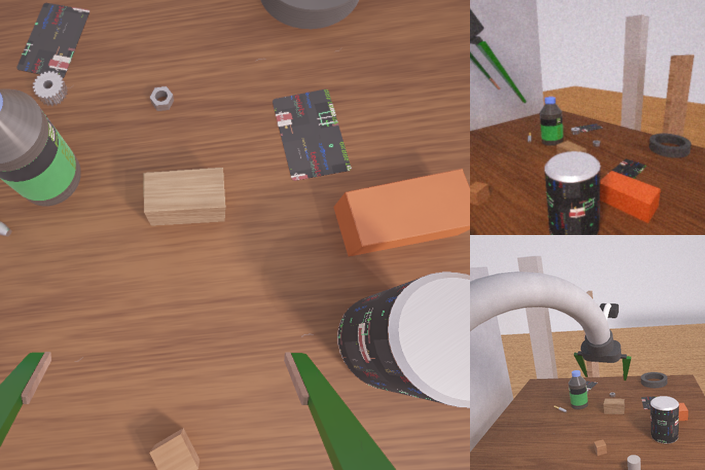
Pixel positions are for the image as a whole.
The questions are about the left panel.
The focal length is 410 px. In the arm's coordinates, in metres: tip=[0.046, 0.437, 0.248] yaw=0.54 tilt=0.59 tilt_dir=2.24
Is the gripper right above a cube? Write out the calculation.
Cube: pixel (175, 457)
Going straight down, the gripper lands at: (193, 353)
Offset right in the picture ≈ -0.011 m
Offset up in the picture ≈ -0.074 m
Picture right, in the arm's axes = (cos(yaw), sin(yaw)) = (cos(0.54), sin(0.54)) = (0.858, 0.514)
Picture up, in the arm's axes = (-sin(yaw), cos(yaw)) = (-0.514, 0.858)
Move = offset right · picture right + offset up · picture up = -0.011 · (0.858, 0.514) + (-0.074) · (-0.514, 0.858) = (0.029, -0.069) m
Goal = tip + move = (0.046, 0.437) + (0.029, -0.069) = (0.075, 0.368) m
Distance to move = √(0.029² + (-0.069)²) = 0.075 m
Lined up (within 0.02 m)? 0.075 ≥ 0.02, so no
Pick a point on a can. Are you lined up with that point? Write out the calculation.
Can: pixel (432, 340)
Going straight down, the gripper lands at: (193, 353)
Offset right in the picture ≈ 0.138 m
Offset up in the picture ≈ 0.008 m
Picture right, in the arm's axes = (cos(yaw), sin(yaw)) = (cos(0.54), sin(0.54)) = (0.858, 0.514)
Picture up, in the arm's axes = (-sin(yaw), cos(yaw)) = (-0.514, 0.858)
Move = offset right · picture right + offset up · picture up = 0.138 · (0.858, 0.514) + 0.008 · (-0.514, 0.858) = (0.114, 0.078) m
Goal = tip + move = (0.046, 0.437) + (0.114, 0.078) = (0.160, 0.515) m
Distance to move = √(0.114² + 0.078²) = 0.138 m
Lined up (within 0.02 m)? 0.138 ≥ 0.02, so no
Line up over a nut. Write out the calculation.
Nut: pixel (160, 94)
Going straight down, the gripper lands at: (193, 353)
Offset right in the picture ≈ -0.032 m
Offset up in the picture ≈ 0.244 m
Picture right, in the arm's axes = (cos(yaw), sin(yaw)) = (cos(0.54), sin(0.54)) = (0.858, 0.514)
Picture up, in the arm's axes = (-sin(yaw), cos(yaw)) = (-0.514, 0.858)
Move = offset right · picture right + offset up · picture up = -0.032 · (0.858, 0.514) + 0.244 · (-0.514, 0.858) = (-0.153, 0.193) m
Goal = tip + move = (0.046, 0.437) + (-0.153, 0.193) = (-0.107, 0.630) m
Distance to move = √((-0.153)² + 0.193²) = 0.246 m
Lined up before the move (within 0.02 m)? 0.246 ≥ 0.02, so no
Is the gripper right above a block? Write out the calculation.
Block: pixel (184, 197)
Going straight down, the gripper lands at: (193, 353)
Offset right in the picture ≈ -0.005 m
Offset up in the picture ≈ 0.124 m
Picture right, in the arm's axes = (cos(yaw), sin(yaw)) = (cos(0.54), sin(0.54)) = (0.858, 0.514)
Picture up, in the arm's axes = (-sin(yaw), cos(yaw)) = (-0.514, 0.858)
Move = offset right · picture right + offset up · picture up = -0.005 · (0.858, 0.514) + 0.124 · (-0.514, 0.858) = (-0.068, 0.104) m
Goal = tip + move = (0.046, 0.437) + (-0.068, 0.104) = (-0.022, 0.541) m
Distance to move = √((-0.068)² + 0.104²) = 0.124 m
Lined up (within 0.02 m)? 0.124 ≥ 0.02, so no
